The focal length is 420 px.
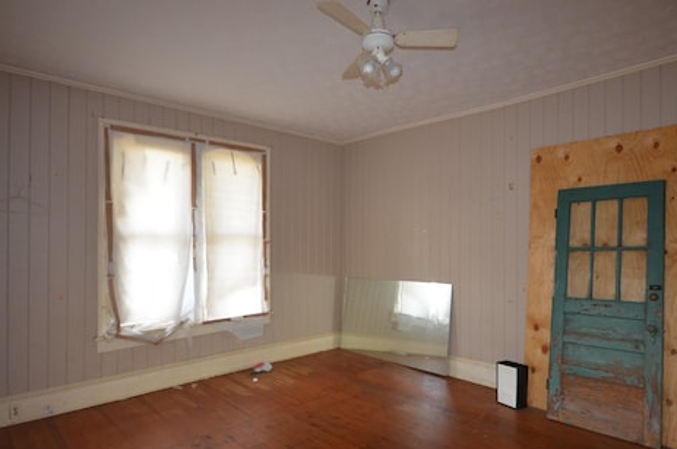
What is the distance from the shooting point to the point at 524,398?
137 inches

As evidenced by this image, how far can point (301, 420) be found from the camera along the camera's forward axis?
11.0 feet

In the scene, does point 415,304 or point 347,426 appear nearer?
point 347,426

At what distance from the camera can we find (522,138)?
3.91 meters

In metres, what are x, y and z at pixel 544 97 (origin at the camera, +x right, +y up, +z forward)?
(1.91, 1.17, 3.76)

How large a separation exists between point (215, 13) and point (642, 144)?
3204 mm

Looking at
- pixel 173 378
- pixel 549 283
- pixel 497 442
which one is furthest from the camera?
pixel 173 378

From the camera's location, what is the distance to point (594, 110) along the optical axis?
135 inches

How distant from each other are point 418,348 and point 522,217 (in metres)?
1.88

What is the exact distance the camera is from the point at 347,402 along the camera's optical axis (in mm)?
3696

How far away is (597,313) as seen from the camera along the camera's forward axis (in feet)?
10.4

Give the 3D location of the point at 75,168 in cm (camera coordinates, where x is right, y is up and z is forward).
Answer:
(-227, 47, 381)

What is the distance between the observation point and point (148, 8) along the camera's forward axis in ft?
8.46

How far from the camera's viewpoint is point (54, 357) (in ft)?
11.9

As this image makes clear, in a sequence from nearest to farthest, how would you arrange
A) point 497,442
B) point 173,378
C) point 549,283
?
point 497,442, point 549,283, point 173,378

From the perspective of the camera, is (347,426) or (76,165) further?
(76,165)

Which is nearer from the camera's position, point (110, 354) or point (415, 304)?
point (110, 354)

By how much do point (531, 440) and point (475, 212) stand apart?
219cm

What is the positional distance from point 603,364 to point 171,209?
4.08m

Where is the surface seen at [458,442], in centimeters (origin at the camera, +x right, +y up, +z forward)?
(87, -158, 290)

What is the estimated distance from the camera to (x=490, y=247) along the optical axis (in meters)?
4.12

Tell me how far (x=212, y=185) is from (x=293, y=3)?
2503mm

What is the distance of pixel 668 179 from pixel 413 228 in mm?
2542
